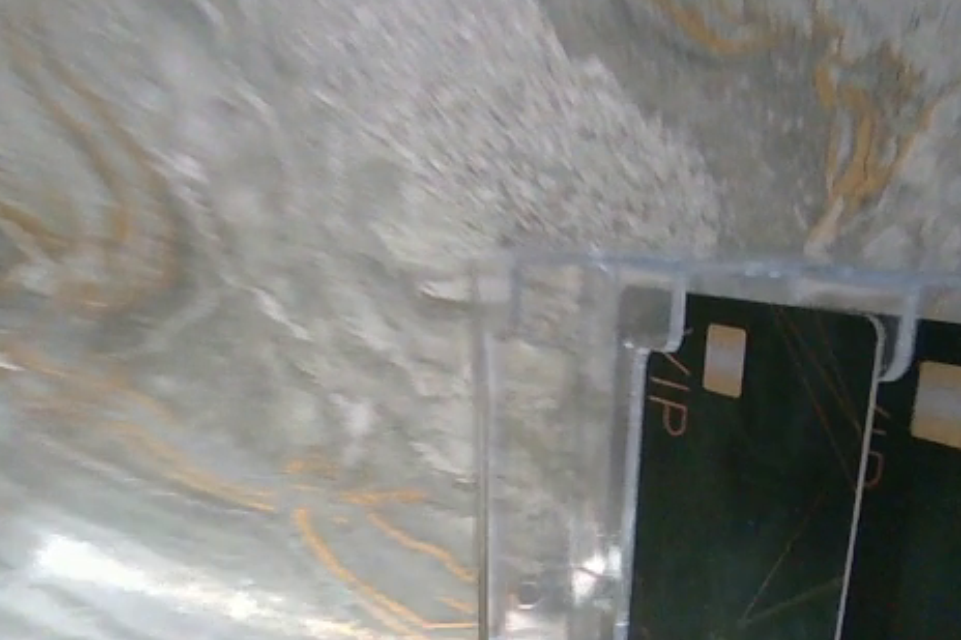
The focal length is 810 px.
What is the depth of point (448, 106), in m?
0.167
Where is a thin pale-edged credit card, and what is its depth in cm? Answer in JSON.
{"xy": [759, 406], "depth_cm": 12.5}
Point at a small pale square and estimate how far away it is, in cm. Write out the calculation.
Location: (949, 386)
Edges: (940, 443), (952, 366)
Size in pixels = √((952 - 940)² + (443 - 366)²) = 78 px
Physical size ≈ 1.1 cm
Distance from the camera = focal length × physical size / size in pixels = 810 × 1.1 / 78 = 11.4 cm
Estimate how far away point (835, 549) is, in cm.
11.6
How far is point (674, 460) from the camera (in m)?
0.144
